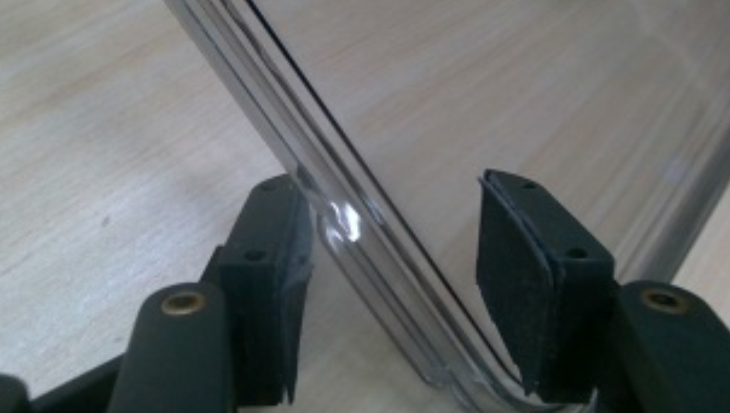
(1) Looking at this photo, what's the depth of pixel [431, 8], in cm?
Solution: Around 16.5 centimeters
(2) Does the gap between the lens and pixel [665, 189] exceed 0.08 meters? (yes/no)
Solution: Yes
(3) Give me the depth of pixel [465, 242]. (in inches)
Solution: Around 5.4 inches
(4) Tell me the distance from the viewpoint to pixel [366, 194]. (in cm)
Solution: Around 11.9 centimeters
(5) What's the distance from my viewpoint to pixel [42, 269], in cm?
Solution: Around 10.5 centimeters
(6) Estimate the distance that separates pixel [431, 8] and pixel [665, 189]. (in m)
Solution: Around 0.095 meters
